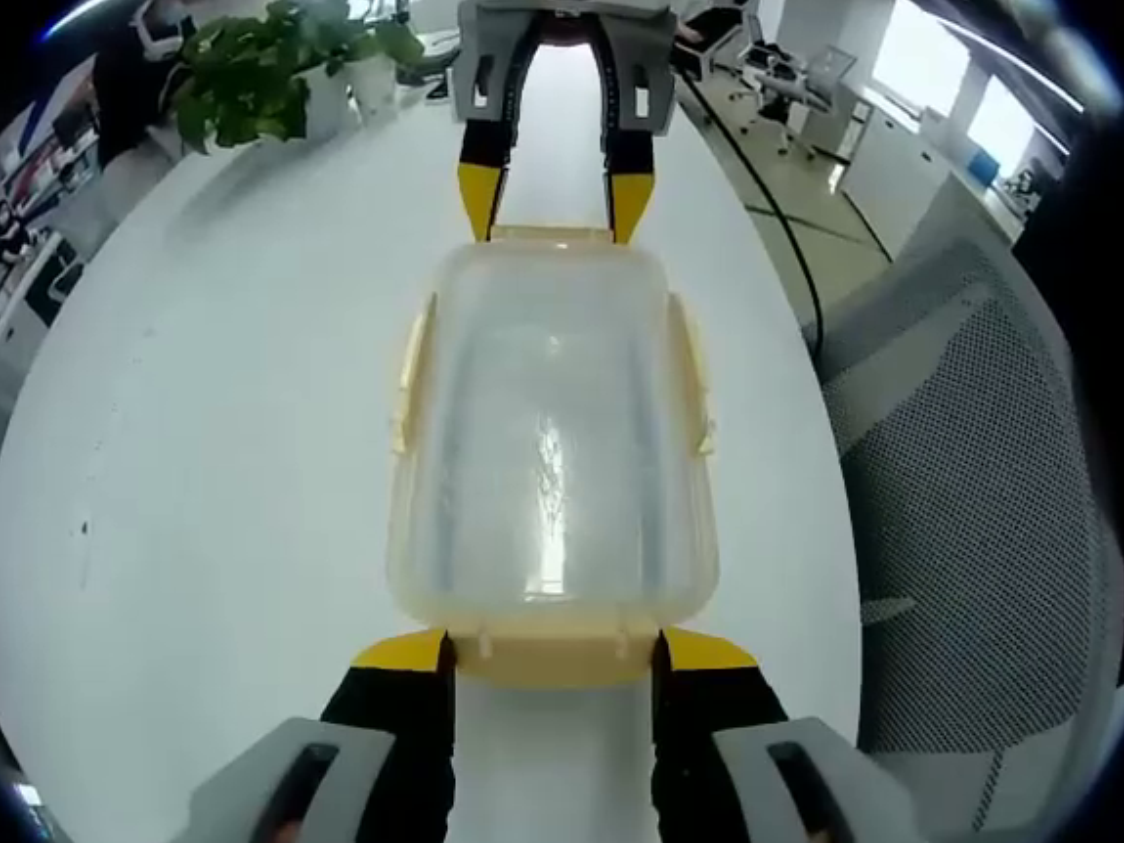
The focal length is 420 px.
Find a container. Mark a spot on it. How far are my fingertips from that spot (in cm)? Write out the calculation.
Where the fingertips would meet: at (563, 599), depth ≈ 12.4 cm
Container: at (552, 517), depth ≈ 18.5 cm
Forward = object depth − fingertip depth = 18.5 − 12.4 = 6.1 cm
Right of the fingertips ≈ -0.6 cm
Down from the fingertips ≈ -1.5 cm
Total distance = √(forward² + right² + down²) = √(6.1² + (-0.6)² + (-1.5)²) = 6.3 cm
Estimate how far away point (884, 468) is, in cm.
23.4
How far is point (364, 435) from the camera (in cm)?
21.4
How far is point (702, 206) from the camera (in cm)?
33.5
